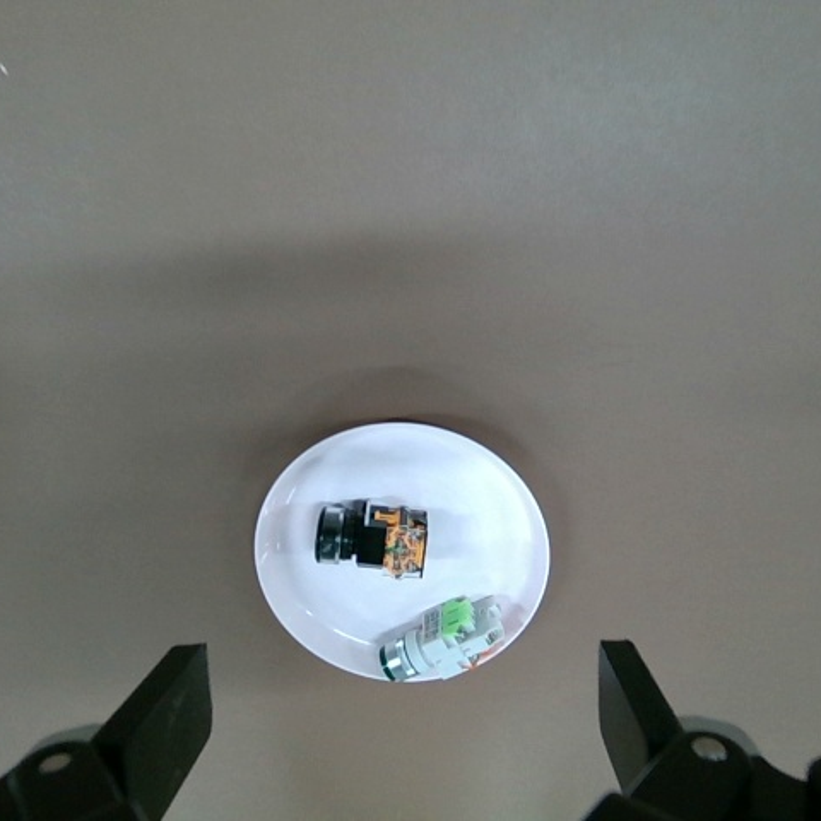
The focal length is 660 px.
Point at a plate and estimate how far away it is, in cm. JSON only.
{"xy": [342, 608], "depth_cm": 44.3}
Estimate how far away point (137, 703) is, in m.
0.122
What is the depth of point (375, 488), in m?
0.414
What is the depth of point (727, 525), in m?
0.422
